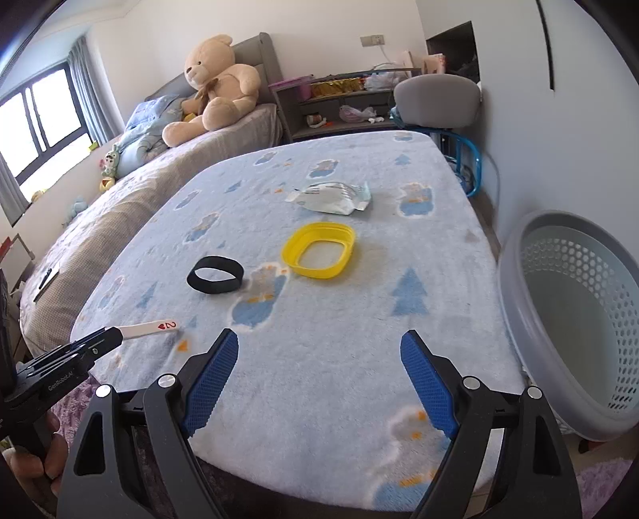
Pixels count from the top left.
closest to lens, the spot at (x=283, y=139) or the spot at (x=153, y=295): The spot at (x=153, y=295).
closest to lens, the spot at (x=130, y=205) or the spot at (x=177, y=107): The spot at (x=130, y=205).
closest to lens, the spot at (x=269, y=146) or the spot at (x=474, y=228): The spot at (x=474, y=228).
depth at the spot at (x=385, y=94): 123 cm.
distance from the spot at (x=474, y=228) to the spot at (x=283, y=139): 160 cm.
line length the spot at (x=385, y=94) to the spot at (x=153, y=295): 161 cm.
